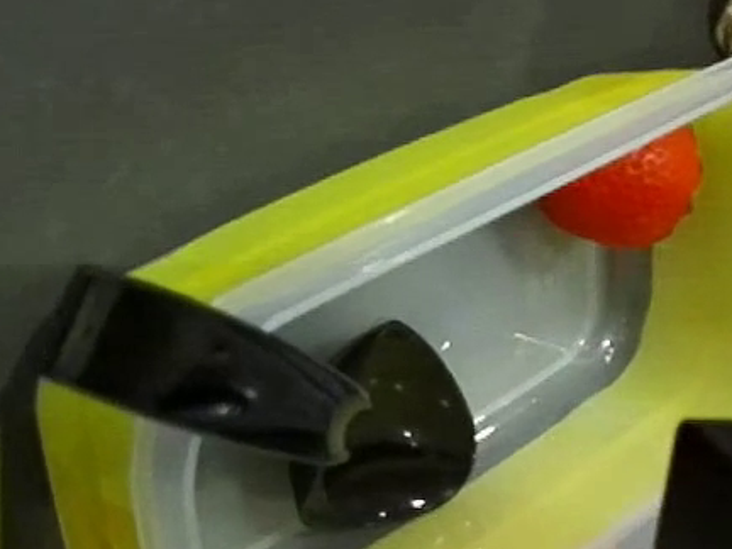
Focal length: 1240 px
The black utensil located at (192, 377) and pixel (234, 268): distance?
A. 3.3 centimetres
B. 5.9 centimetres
B
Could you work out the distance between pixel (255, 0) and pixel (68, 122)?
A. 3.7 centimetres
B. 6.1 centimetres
B
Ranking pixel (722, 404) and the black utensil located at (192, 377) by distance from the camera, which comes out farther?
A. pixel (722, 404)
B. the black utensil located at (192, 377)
A
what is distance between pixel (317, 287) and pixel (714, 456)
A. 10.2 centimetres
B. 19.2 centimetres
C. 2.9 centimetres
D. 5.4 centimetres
A
